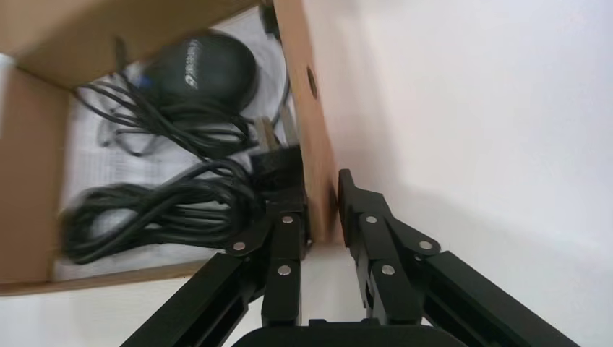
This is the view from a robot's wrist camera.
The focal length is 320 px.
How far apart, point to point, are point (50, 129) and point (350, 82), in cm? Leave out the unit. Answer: 24.5
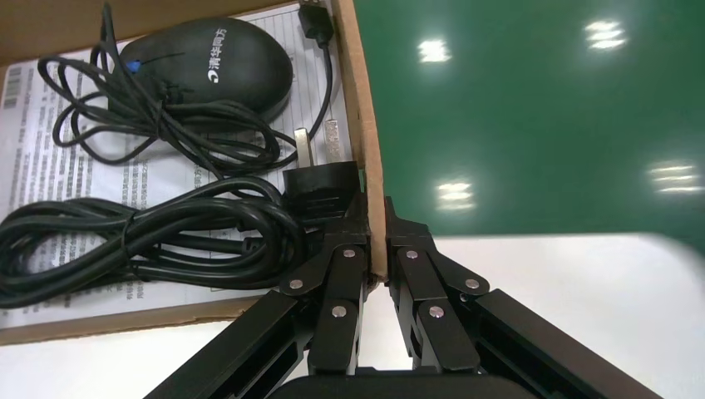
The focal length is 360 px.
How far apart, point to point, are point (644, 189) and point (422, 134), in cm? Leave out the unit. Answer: 17.9
